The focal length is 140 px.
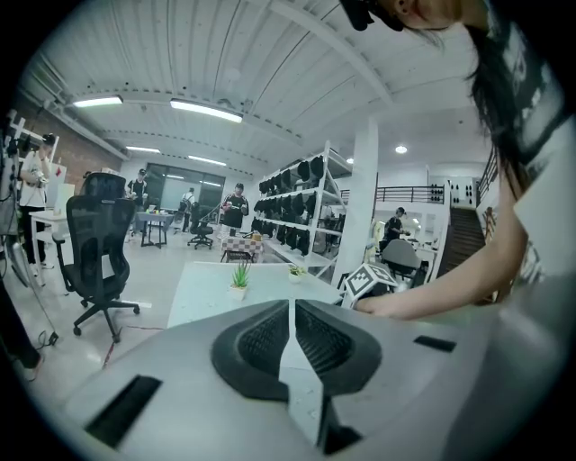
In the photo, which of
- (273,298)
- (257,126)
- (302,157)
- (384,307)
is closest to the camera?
(384,307)

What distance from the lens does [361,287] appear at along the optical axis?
0.794 ft

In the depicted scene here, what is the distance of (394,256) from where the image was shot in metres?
1.326

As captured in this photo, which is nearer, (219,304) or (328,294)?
(219,304)

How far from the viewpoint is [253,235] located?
2.215 m

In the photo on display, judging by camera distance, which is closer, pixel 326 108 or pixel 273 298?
pixel 273 298

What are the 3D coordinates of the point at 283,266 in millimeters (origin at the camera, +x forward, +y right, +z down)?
(810, -32, 216)

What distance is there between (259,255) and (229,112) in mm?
2383

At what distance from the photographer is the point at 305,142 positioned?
2.802 metres

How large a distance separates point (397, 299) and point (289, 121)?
9.830ft

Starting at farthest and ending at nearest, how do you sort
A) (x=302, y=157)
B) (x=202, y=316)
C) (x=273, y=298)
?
(x=302, y=157)
(x=273, y=298)
(x=202, y=316)

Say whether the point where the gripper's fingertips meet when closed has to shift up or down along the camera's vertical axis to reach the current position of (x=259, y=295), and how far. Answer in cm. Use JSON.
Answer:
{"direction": "down", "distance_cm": 17.4}

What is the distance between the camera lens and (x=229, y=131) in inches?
106.61

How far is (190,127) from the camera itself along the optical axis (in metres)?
2.431

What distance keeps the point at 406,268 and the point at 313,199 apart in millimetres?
1345

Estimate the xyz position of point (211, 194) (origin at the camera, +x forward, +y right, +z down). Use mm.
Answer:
(4577, -2889, -1413)

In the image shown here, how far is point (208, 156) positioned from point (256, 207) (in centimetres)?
335.5

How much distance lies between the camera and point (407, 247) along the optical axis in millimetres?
1206

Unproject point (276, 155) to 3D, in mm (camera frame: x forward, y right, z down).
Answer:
(3716, -370, -2282)

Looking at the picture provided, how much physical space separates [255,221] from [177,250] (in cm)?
194.6

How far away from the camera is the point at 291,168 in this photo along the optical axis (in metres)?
1.932

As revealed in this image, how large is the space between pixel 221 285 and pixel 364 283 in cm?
46.0

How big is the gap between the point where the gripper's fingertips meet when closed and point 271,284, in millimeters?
480

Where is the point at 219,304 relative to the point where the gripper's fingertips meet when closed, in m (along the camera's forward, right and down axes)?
(0.238, -0.216, 0.164)

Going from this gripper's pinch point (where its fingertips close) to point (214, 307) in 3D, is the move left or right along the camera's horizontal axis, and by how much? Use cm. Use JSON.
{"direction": "left", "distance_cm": 22.2}

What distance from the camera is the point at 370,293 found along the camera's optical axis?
0.793 feet

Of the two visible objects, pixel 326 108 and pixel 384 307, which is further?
pixel 326 108
